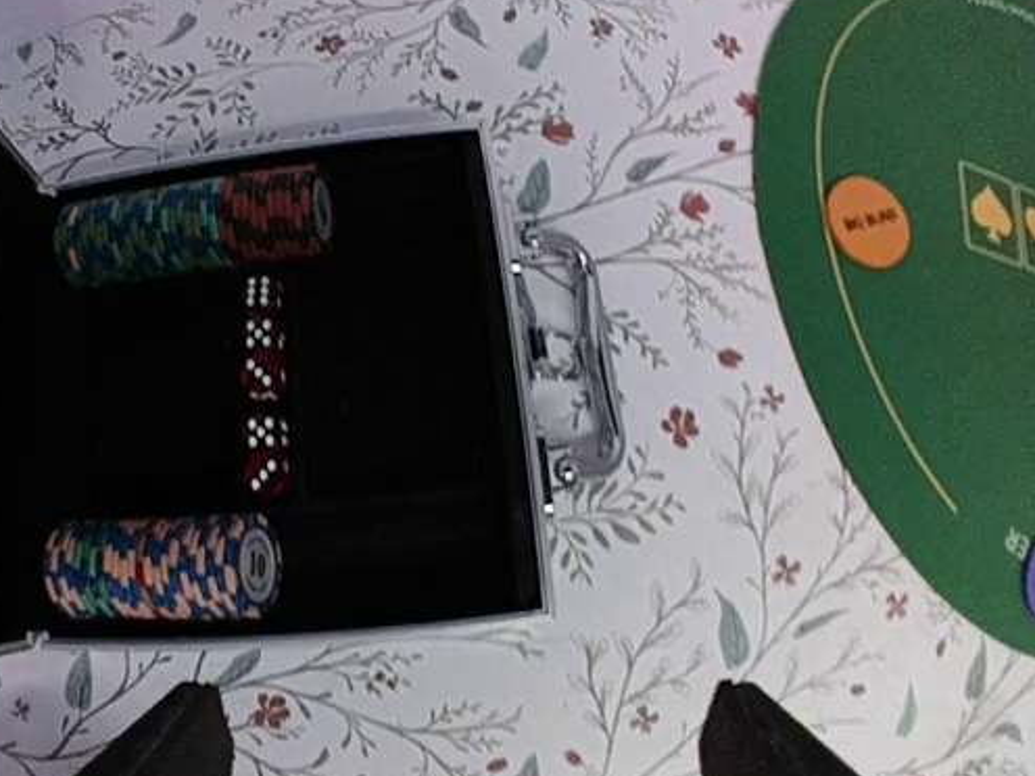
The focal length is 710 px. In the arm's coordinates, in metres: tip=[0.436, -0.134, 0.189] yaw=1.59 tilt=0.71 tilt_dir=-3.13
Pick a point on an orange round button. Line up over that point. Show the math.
Orange round button: pixel (867, 215)
Where the gripper would land: (466, 623)
Error right in the picture ≈ 0.202 m
Error up in the picture ≈ 0.180 m
Picture right, in the arm's axes = (cos(yaw), sin(yaw)) = (cos(1.59), sin(1.59)) = (-0.019, 1.000)
Picture up, in the arm's axes = (-sin(yaw), cos(yaw)) = (-1.000, -0.019)
Move = error right × picture right + error up × picture up = 0.202 × (-0.019, 1.000) + 0.180 × (-1.000, -0.019) = (-0.184, 0.199) m
Goal = tip + move = (0.436, -0.134) + (-0.184, 0.199) = (0.252, 0.065) m
Length of the move = √((-0.184)² + 0.199²) = 0.271 m
Already lined up (within 0.02 m)? 0.271 ≥ 0.02, so no
